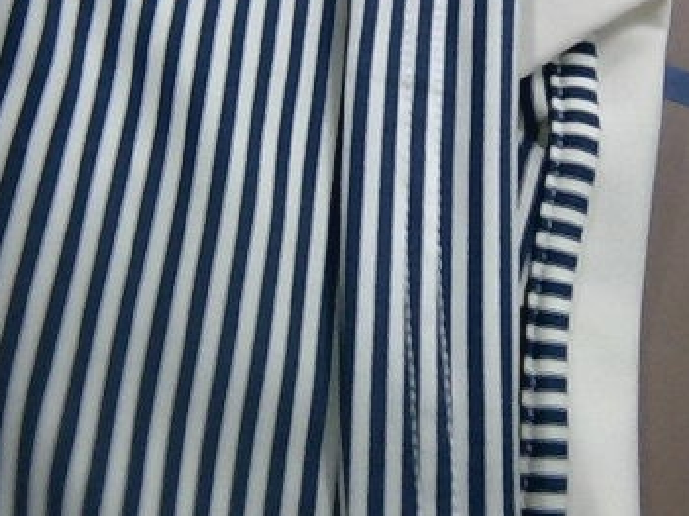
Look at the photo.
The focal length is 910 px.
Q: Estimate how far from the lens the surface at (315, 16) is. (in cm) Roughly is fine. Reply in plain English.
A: 20cm from the camera.
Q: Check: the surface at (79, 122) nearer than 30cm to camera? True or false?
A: true
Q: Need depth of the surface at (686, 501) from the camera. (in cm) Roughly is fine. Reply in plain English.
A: The depth is 20cm.
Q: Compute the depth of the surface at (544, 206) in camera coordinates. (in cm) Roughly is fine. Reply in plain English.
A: About 20cm from the camera.
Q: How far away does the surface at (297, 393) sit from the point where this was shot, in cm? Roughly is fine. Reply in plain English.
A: Roughly 18cm.
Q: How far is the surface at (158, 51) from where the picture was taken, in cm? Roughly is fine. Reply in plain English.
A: Maybe 19cm.
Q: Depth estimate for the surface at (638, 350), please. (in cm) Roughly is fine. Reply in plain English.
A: I'd estimate 20cm.
